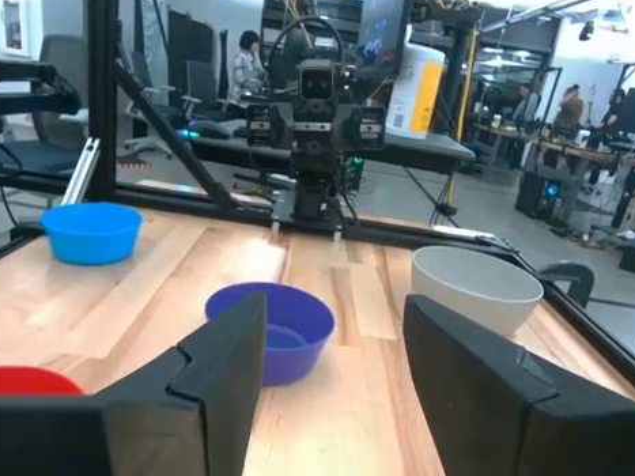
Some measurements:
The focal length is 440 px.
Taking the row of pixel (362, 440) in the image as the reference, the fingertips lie above it.
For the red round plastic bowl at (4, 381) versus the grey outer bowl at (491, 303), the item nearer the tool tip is the red round plastic bowl.
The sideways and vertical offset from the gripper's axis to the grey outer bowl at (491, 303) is 19.5 cm to the right and 18.4 cm down.
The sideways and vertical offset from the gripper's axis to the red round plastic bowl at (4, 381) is 20.6 cm to the left and 13.6 cm down.
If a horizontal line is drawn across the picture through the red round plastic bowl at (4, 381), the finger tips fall above it.
